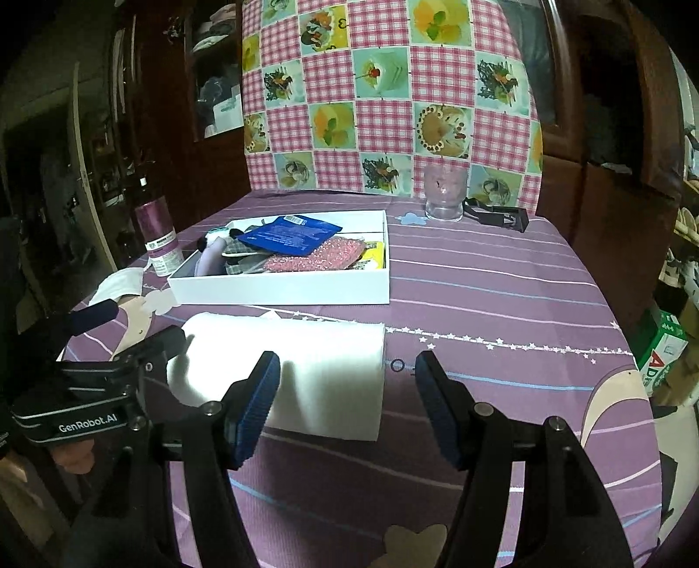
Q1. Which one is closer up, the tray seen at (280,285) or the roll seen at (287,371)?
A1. roll

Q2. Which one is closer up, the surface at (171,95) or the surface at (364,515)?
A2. surface at (364,515)

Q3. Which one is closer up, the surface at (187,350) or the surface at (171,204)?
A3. surface at (187,350)

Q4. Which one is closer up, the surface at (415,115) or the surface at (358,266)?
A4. surface at (358,266)

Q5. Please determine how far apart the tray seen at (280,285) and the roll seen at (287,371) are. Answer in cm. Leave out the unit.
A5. 14.2

